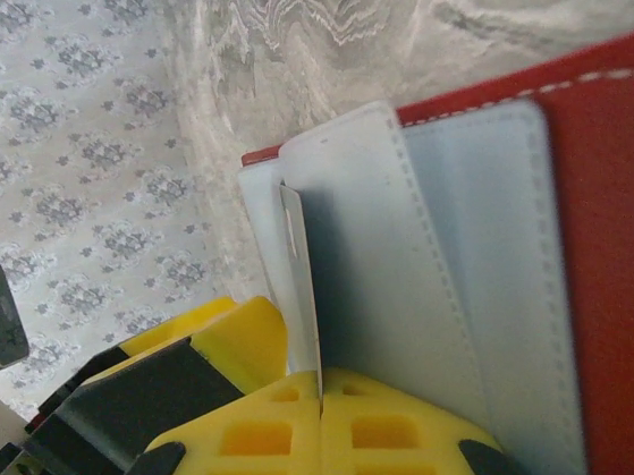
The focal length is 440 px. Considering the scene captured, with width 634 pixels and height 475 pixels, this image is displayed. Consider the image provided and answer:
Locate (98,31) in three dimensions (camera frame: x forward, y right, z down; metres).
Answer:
(0.529, -0.267, -0.252)

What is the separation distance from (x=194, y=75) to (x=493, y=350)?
291 millimetres

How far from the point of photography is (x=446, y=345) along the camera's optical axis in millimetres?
71

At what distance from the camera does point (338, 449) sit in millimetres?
63

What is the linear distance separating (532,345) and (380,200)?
34mm

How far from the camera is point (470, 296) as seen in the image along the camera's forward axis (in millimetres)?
63

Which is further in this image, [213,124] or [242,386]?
[213,124]

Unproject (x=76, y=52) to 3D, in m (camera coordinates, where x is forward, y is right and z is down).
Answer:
(0.525, -0.291, -0.224)

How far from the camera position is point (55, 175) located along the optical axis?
1.746 feet

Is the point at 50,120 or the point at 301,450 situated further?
the point at 50,120

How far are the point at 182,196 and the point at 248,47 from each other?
461 mm

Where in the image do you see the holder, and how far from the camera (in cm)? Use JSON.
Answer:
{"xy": [610, 236], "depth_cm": 4.1}

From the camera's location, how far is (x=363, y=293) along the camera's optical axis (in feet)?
0.302

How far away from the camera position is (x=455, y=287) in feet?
0.216

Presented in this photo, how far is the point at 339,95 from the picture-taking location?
0.095 m

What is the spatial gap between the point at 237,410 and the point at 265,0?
110 mm

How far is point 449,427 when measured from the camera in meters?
0.067

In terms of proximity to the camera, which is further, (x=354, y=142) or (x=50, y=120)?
(x=50, y=120)
